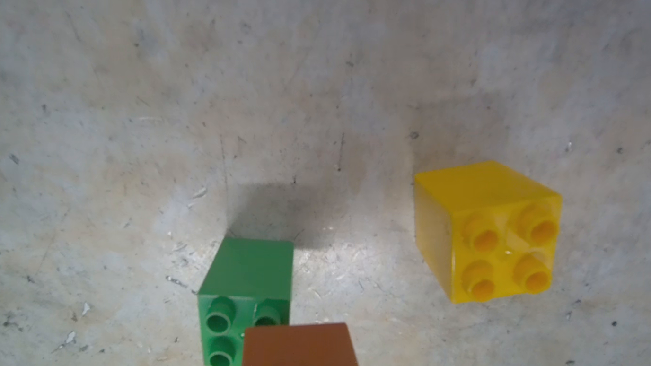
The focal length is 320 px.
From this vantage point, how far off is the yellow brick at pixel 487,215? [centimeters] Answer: Estimated at 9.6 centimeters.
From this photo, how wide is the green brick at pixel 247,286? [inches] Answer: 1.2 inches wide.
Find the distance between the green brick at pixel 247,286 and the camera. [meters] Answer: Somewhere near 0.111 meters.
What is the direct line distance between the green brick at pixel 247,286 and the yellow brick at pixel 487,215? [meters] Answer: Approximately 0.080 meters.
